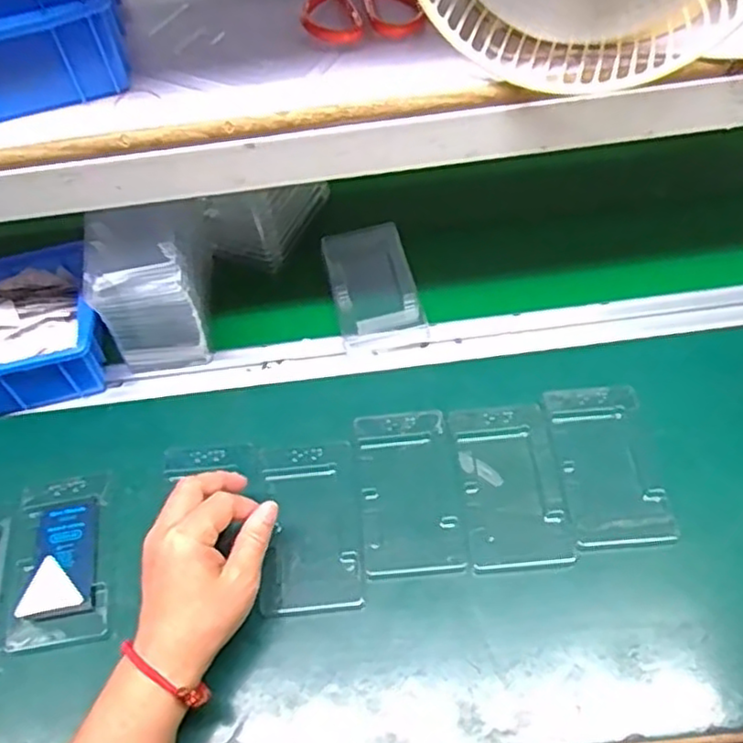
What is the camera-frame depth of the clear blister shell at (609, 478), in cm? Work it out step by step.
Edges: (589, 387), (630, 546)
True span across the view ~ 12.4 cm
Span in the image = sqrt((630 - 589)**2 + (546 - 387)**2) = 164 px
Focal length ~ 690 px
Distance from the camera = focal length * true span / span in the image = 690 * 12.4 / 164 = 52.2 cm
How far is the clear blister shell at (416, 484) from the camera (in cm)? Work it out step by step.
Edges: (402, 413), (417, 574)
True span across the view ~ 12.2 cm
Span in the image = sqrt((417 - 402)**2 + (574 - 413)**2) = 162 px
Distance from the camera = focal length * true span / span in the image = 690 * 12.2 / 162 = 52.0 cm
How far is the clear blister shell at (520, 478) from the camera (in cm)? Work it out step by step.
Edges: (499, 407), (525, 568)
True span across the view ~ 12.3 cm
Span in the image = sqrt((525 - 499)**2 + (568 - 407)**2) = 163 px
Distance from the camera = focal length * true span / span in the image = 690 * 12.3 / 163 = 52.1 cm
